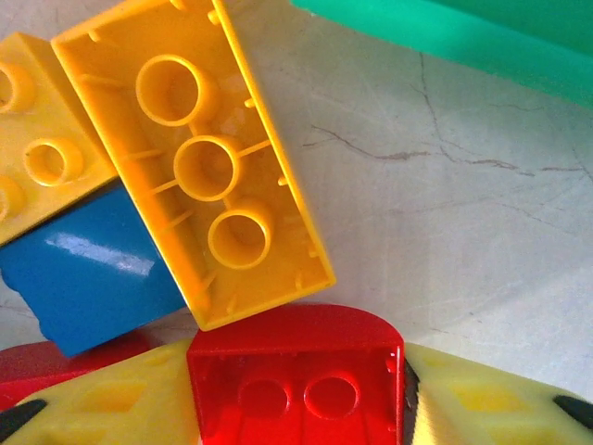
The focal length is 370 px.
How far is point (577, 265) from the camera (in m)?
0.097
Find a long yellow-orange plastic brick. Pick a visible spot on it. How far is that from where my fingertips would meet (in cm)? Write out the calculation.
Where the fingertips would meet: at (298, 361), depth ≈ 9.3 cm
Long yellow-orange plastic brick: at (157, 69), depth ≈ 6.8 cm
Ahead = object depth − fingertip depth = 6.8 − 9.3 = -2.5 cm
Right of the fingertips ≈ -2.7 cm
Down from the fingertips ≈ -6.4 cm
Total distance = √(ahead² + right² + down²) = √((-2.5)² + (-2.7)² + (-6.4)²) = 7.4 cm
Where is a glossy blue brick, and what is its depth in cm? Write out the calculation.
Pixel: (89, 271)
Opposite edges: (56, 218), (118, 335)
Size in pixels = √((118 − 56)² + (335 − 218)²) = 132 px
Real size ≈ 3.1 cm
Depth = focal length × real size / size in pixels = 370 × 3.1 / 132 = 8.7 cm
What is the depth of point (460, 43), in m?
0.054
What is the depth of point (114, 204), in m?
0.080
